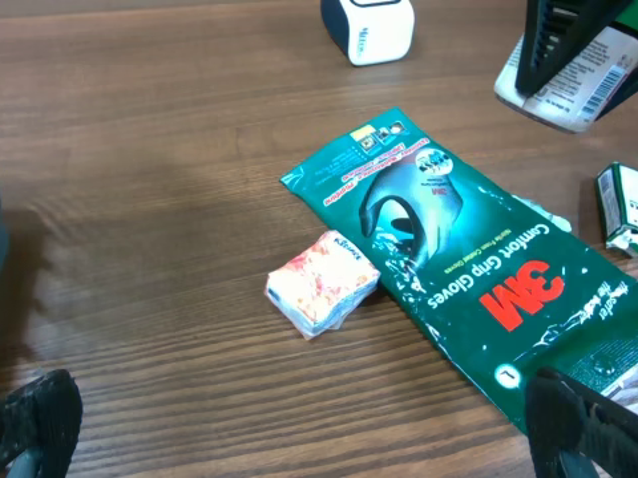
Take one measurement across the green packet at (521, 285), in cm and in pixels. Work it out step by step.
True size ≈ 29.7 cm
Edges: (360, 127), (621, 383)
Size in the image = √((621 − 360)² + (383 − 127)²) = 366 px
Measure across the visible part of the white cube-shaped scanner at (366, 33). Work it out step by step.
True size ≈ 10.6 cm
Edges: (328, 33), (412, 33)
Size in the image = 412 − 328 = 84 px
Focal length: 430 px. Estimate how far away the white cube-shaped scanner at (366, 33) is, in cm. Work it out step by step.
Distance = focal length × true size / size in the image = 430 × 10.6 / 84 = 54.3 cm
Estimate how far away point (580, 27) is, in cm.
22.4
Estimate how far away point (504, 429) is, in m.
0.286
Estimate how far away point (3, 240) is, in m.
0.330
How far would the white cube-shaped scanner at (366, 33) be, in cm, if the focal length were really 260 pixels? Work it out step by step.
Distance = focal length × true size / size in the image = 260 × 10.6 / 84 = 32.8 cm
